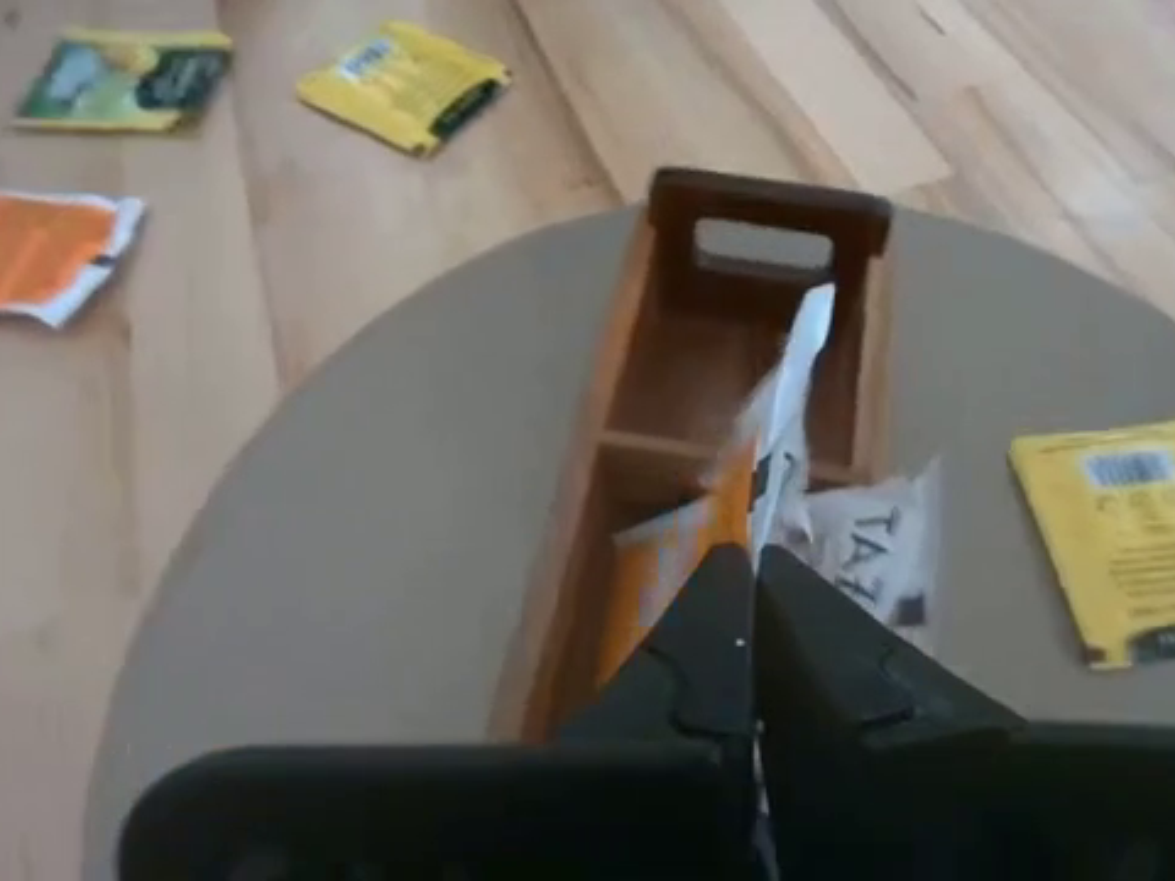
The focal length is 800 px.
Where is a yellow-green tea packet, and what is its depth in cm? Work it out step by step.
Location: (126, 81)
Opposite edges: (36, 79), (217, 83)
Size in pixels = sqrt((217 - 36)**2 + (83 - 79)**2) = 181 px
Real size ~ 7.9 cm
Depth = focal length * real size / size in pixels = 800 * 7.9 / 181 = 34.9 cm
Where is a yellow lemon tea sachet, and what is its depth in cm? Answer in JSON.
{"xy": [410, 84], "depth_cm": 34.2}
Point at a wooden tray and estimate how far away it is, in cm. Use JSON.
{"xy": [703, 309], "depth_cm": 25.9}
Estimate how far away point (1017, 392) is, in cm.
26.6
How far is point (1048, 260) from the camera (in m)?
0.299
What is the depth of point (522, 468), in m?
0.247
